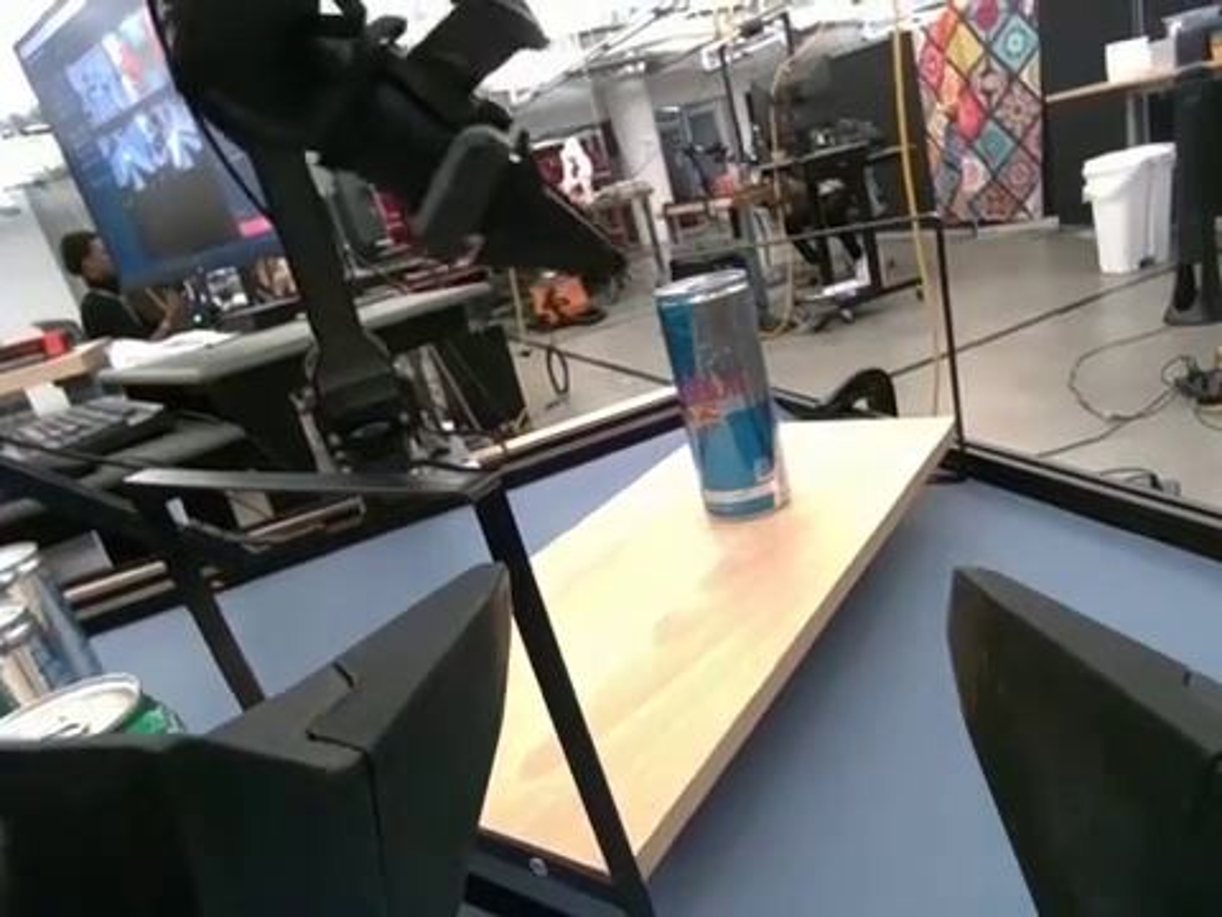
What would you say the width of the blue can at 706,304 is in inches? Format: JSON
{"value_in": 2.0}
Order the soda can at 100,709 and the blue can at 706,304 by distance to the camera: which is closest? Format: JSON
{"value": "soda can"}
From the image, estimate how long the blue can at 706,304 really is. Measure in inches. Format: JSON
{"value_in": 5.6}
